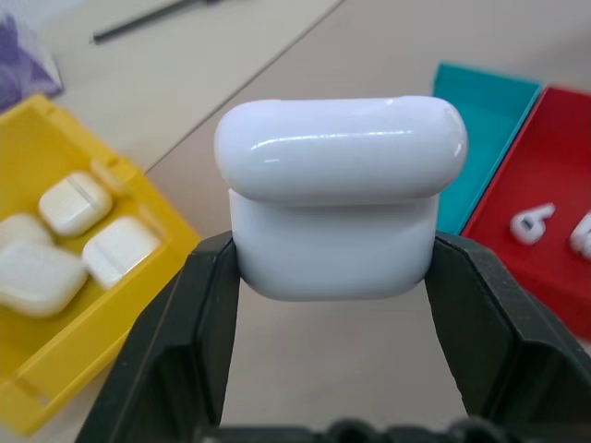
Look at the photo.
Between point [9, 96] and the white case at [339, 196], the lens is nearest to the white case at [339, 196].
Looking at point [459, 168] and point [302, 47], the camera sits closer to point [459, 168].
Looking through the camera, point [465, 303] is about 7.3 centimetres away.
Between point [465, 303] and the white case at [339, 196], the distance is 3.3 centimetres.
